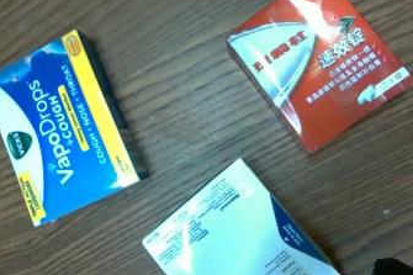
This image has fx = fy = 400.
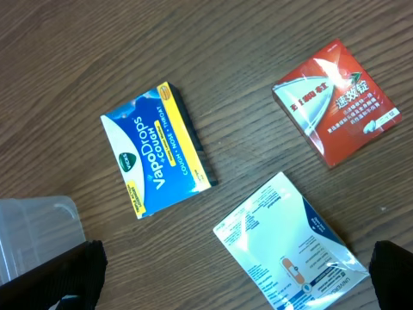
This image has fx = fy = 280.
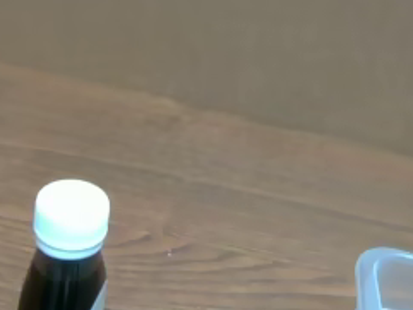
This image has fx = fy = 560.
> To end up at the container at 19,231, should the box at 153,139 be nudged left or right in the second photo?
Left
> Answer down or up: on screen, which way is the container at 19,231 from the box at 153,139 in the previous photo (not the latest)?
Down
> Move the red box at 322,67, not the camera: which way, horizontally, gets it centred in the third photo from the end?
Left
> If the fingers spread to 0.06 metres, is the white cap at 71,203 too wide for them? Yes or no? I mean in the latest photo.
No
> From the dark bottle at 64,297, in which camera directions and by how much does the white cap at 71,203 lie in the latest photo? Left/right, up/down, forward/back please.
0.004 metres right, 0.039 metres up, 0.005 metres back
